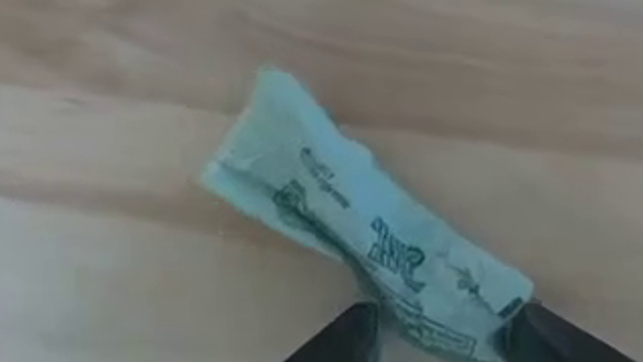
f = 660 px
Out of point 369,124 and point 555,346, the one further from the camera is point 369,124.
The depth of the sachet near 340,231 is 4.0 inches.
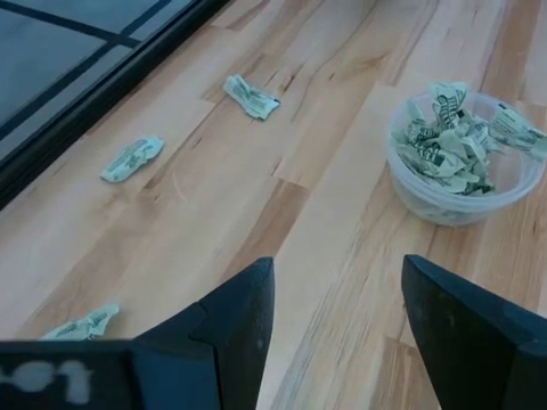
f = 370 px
Out of point 231,368 and point 446,204, the one further from the camera is point 446,204.
The depth of point 483,320 is 2.5 inches.
